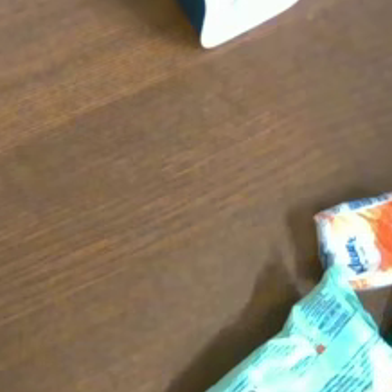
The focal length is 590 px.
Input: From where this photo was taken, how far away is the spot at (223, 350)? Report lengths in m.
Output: 0.378
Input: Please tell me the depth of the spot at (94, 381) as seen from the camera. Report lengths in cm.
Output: 35.5
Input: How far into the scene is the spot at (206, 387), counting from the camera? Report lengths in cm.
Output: 37.0
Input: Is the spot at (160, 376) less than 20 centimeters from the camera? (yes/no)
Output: no
